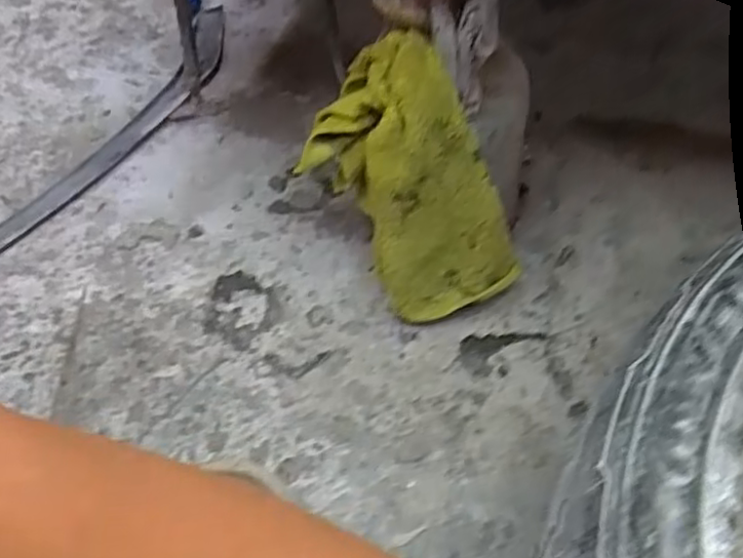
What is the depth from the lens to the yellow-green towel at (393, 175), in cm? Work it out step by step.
Edges: (362, 49), (486, 299)
True span across the line of sight ≈ 24.2 cm
Span in the image = √((486 − 362)² + (299 − 49)²) = 279 px
Focal length ≈ 710 px
Depth = focal length × true span / span in the image = 710 × 24.2 / 279 = 61.6 cm
